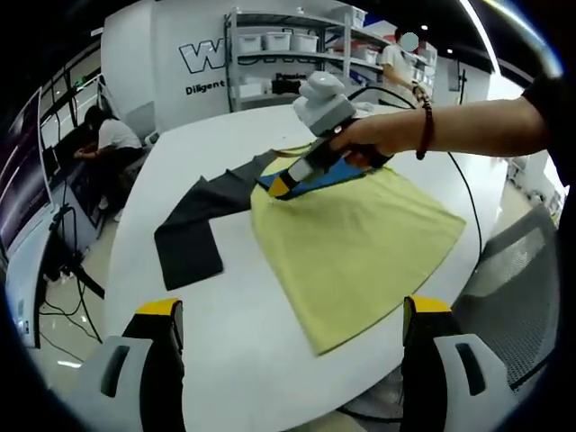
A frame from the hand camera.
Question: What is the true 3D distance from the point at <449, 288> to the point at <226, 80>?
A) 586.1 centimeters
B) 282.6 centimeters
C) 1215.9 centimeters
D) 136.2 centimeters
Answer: B)

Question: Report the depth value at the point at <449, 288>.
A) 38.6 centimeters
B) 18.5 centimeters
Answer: B)

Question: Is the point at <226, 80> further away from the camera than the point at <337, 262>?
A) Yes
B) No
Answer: A)

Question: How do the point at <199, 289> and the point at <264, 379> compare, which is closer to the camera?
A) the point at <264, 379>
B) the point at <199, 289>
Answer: A)

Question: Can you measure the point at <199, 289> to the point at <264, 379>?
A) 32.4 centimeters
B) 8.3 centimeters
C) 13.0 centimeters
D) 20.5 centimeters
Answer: C)

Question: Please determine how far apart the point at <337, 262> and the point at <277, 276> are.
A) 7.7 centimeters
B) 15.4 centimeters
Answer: A)

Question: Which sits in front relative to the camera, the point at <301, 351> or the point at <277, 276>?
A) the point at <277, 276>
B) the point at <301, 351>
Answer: B)

